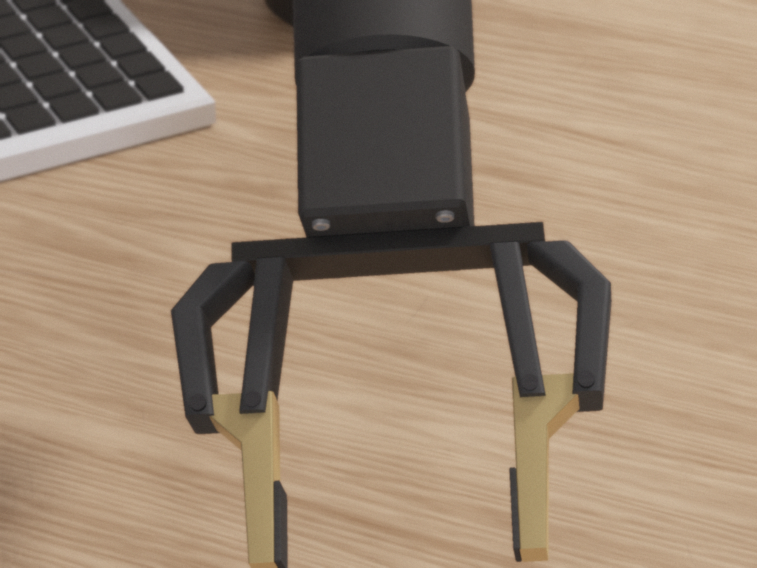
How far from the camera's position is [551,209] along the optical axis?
0.901m

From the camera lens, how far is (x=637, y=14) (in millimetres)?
1034

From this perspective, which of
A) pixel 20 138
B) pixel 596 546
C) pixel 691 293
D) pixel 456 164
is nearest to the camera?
pixel 456 164

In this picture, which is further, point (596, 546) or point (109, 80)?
point (109, 80)

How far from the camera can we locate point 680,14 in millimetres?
1034

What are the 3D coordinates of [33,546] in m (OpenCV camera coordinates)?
(-0.112, 0.085, 0.737)

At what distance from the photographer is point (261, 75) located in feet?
3.240

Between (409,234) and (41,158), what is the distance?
1.070 ft

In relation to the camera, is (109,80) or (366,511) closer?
(366,511)

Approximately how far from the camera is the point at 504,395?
80.3 centimetres

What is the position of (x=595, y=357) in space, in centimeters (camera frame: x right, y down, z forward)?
(5.8, 2.0, 60.9)

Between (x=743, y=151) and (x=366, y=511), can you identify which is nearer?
(x=366, y=511)

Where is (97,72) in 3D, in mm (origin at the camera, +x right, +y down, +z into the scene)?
(-118, -88, 955)

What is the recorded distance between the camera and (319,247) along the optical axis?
630 millimetres

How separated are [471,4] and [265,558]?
17.4 cm

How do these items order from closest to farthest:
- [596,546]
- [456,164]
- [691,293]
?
1. [456,164]
2. [596,546]
3. [691,293]

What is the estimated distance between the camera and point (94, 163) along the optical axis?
0.929 meters

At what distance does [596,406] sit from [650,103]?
0.372 m

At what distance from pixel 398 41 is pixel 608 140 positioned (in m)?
0.322

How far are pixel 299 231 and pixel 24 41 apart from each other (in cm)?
17.3

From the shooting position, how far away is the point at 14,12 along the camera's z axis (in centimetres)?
100.0

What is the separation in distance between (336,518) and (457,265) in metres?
0.142

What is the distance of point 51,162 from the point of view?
36.29 inches
